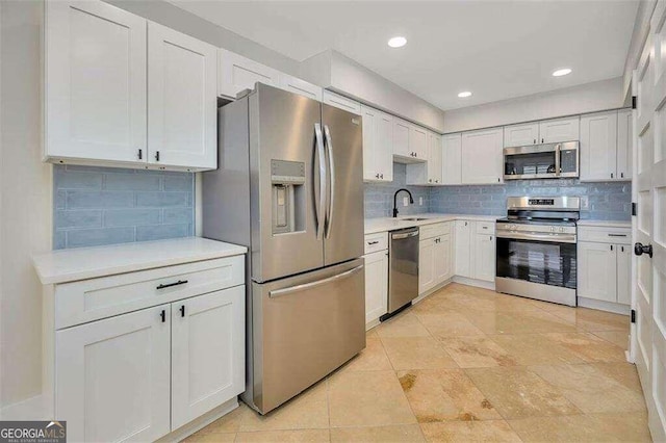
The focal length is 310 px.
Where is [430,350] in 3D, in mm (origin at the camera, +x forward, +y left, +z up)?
(2449, -781, -1040)

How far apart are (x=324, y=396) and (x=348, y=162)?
1543 mm

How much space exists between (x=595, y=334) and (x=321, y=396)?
2552mm

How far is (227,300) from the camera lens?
1673 millimetres

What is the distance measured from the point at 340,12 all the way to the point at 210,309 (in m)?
2.10

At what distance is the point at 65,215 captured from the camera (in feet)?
5.49

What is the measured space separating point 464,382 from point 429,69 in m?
2.80

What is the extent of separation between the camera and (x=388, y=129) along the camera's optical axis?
3.50m

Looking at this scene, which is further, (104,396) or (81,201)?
(81,201)

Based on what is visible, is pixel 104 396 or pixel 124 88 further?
pixel 124 88

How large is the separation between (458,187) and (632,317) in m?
2.91

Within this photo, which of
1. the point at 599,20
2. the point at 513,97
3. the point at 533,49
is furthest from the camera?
the point at 513,97

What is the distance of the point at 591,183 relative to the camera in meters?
3.71

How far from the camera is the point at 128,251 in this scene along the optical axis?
162cm

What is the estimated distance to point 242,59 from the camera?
2.08m

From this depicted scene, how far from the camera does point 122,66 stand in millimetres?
1559

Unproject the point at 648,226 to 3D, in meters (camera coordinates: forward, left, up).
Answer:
(1.61, -1.67, -0.02)

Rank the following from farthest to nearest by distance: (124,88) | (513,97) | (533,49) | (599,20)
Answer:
(513,97) → (533,49) → (599,20) → (124,88)

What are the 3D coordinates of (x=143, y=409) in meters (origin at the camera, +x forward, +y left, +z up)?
(1.37, 0.85, -0.84)

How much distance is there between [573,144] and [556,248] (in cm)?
126

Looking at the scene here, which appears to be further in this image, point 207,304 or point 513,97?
point 513,97

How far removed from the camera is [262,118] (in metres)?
1.66

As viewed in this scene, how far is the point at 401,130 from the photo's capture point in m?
3.72
